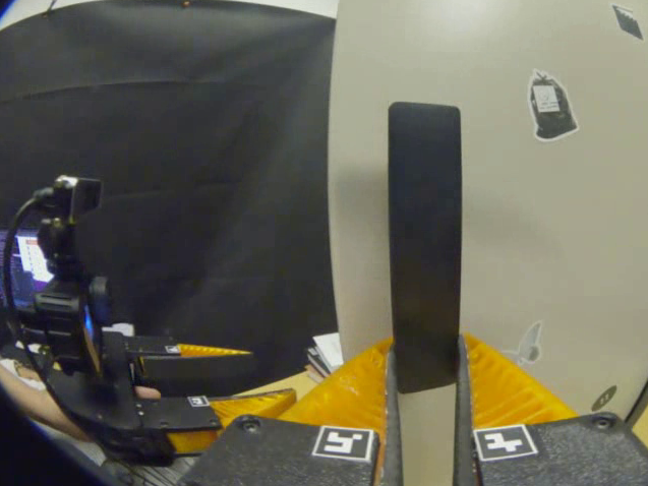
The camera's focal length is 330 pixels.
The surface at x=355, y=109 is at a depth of 12.8 centimetres.
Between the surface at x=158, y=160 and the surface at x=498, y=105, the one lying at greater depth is the surface at x=158, y=160.
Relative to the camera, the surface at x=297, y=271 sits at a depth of 108.6 centimetres.
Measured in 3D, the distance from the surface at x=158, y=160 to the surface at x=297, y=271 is 61.9 centimetres.
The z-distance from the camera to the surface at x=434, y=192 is 11.6 centimetres.
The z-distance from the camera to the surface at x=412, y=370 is 13.6 centimetres.
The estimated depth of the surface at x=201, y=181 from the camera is 100.2 centimetres.
